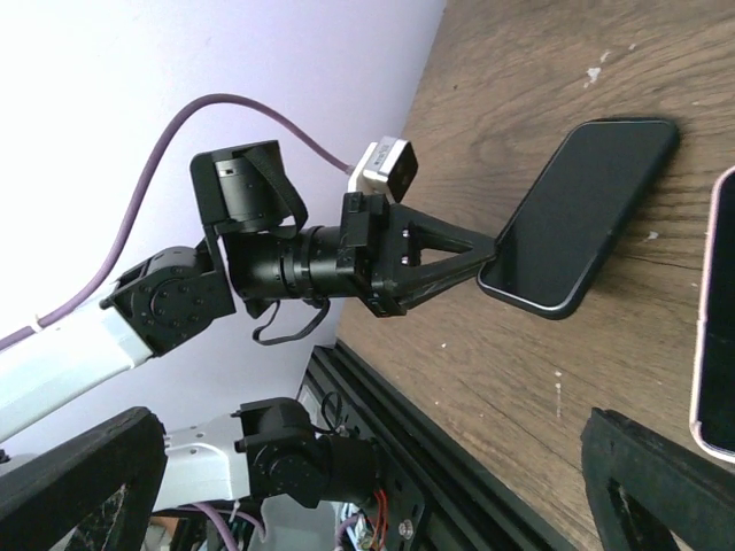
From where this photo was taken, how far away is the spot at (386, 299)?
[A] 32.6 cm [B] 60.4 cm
A

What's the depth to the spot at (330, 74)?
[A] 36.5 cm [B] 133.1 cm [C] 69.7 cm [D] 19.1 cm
C

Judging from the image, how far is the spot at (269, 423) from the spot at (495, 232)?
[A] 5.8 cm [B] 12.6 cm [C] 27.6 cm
C

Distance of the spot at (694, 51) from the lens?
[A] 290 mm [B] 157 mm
A

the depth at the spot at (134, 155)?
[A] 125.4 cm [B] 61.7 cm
B

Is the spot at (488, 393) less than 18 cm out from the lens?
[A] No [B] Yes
A

